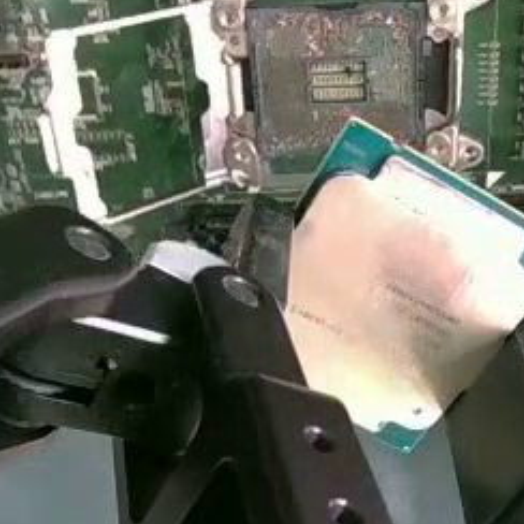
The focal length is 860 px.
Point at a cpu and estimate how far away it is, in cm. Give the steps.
Position in the image: (402, 284)
Endpoints: (293, 233), (495, 351)
Size in the image = √((495 - 293)² + (351 - 233)²) = 234 px
Physical size ≈ 4.2 cm
Distance = focal length × physical size / size in the image = 860 × 4.2 / 234 = 15.4 cm
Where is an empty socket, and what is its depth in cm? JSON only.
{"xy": [327, 69], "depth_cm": 29.0}
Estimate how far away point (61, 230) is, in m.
0.103
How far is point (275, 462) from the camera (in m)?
0.080
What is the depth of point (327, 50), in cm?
28.6
